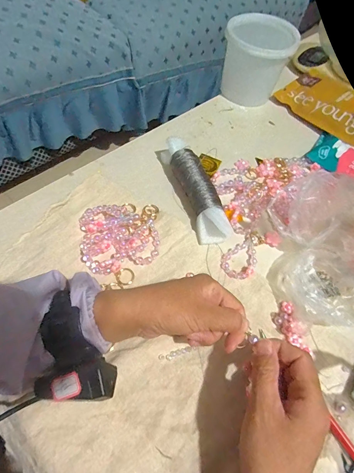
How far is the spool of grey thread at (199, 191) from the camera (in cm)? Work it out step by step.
Opposite edges: (177, 137), (218, 243)
True span ~ 17.1 cm
Apparent span = sqrt((218 - 177)**2 + (243 - 137)**2) = 114 px
Focal length ~ 280 px
Depth = focal length * true span / apparent span = 280 * 17.1 / 114 = 42.0 cm
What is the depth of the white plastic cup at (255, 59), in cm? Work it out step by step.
Opposite edges: (257, 13), (257, 106)
True span ~ 18.0 cm
Apparent span = 106 - 13 = 93 px
Depth = focal length * true span / apparent span = 280 * 18.0 / 93 = 54.2 cm
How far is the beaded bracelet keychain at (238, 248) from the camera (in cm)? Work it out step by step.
Opposite edges: (245, 235), (245, 279)
True span ~ 6.1 cm
Apparent span = 279 - 235 = 44 px
Depth = focal length * true span / apparent span = 280 * 6.1 / 44 = 38.8 cm
